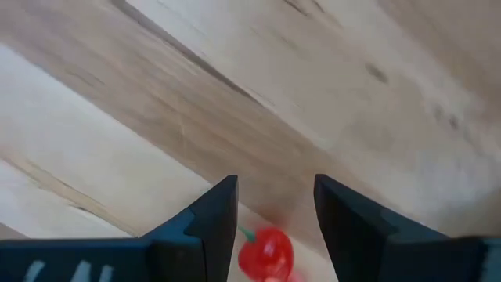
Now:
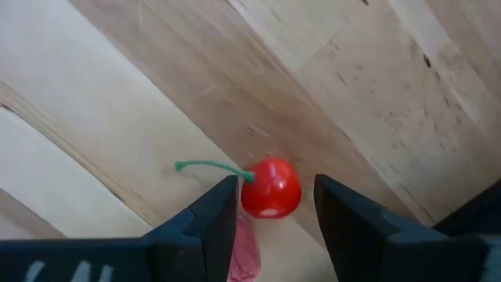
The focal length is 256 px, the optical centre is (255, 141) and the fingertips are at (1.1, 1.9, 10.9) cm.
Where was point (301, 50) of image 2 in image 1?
[328, 131]
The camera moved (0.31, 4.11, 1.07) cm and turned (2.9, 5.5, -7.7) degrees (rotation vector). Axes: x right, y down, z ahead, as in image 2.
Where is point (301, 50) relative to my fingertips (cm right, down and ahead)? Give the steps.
Same point in image 1: (328, 131)
Lens distortion: small
Corrected for the turn = (328, 131) rotated by (-2.9, -5.5, 7.7) degrees = (302, 152)
Shift in y = 152 - 50 = 102 px
Pixels from centre = 152 - 141 = 11 px
Depth = (focal length * move down - pixels from centre * move ahead) / shift = (256 * 4.11 - 11 * 1.07) / 102 = (1052.16 - 11.77) / 102 = 1040.39 / 102 = 10.2 cm
Right of the camera = (x - centre x) * depth / focal length = (301 - 255) * 10.2 / 256 = 1.8 cm
Down from the camera = (y - centre y) * depth / focal length = (50 - 141) * 10.2 / 256 = -3.6 cm
From the fingertips = (right, down, depth) - fingertips = (1.8, -3.6, 10.2) - (1.1, 1.9, 10.9) = (0.7, -5.5, -0.7) cm
Would closing now pinch that exact spot? no
